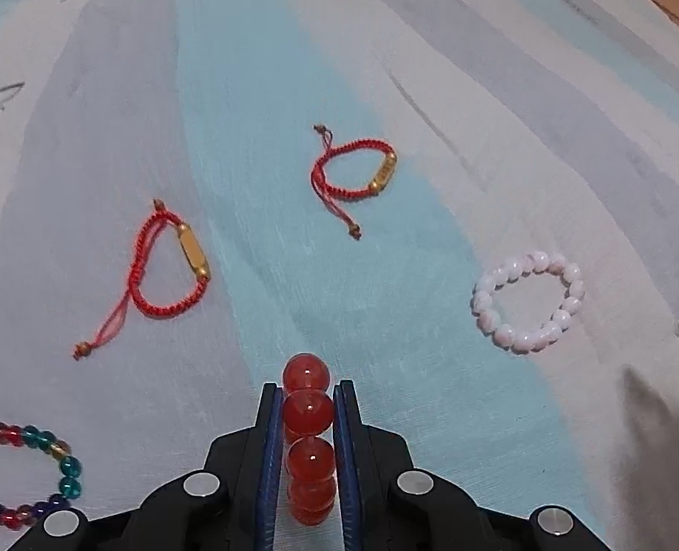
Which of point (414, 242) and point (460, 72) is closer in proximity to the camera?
point (414, 242)

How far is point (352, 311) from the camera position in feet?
0.782

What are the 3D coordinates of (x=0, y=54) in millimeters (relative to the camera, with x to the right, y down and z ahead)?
(-448, -307, 432)

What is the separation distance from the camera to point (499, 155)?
34.4cm

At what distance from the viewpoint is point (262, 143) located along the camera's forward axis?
0.321m

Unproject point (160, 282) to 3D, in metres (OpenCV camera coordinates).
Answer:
(-0.096, 0.003, 0.232)

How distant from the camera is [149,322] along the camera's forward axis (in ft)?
0.710

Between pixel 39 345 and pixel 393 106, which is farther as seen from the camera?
pixel 393 106

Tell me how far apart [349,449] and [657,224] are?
373 millimetres

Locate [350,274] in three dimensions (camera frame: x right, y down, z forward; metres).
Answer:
(0.006, -0.001, 0.253)

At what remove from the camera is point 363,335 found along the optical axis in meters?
0.231

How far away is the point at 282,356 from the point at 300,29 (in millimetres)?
416

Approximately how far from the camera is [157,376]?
20.1cm

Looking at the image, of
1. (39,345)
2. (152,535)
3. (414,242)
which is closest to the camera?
(152,535)

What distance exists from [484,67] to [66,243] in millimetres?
455

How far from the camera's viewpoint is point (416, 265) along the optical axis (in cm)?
26.1

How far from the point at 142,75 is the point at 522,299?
1.273 feet

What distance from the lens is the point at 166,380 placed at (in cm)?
20.0

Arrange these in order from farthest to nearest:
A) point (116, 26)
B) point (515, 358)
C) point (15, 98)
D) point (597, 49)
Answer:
point (597, 49), point (116, 26), point (15, 98), point (515, 358)

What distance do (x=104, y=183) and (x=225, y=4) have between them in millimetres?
383

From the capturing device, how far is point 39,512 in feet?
0.487

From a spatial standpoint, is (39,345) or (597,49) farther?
(597,49)

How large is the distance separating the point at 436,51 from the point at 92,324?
0.456m
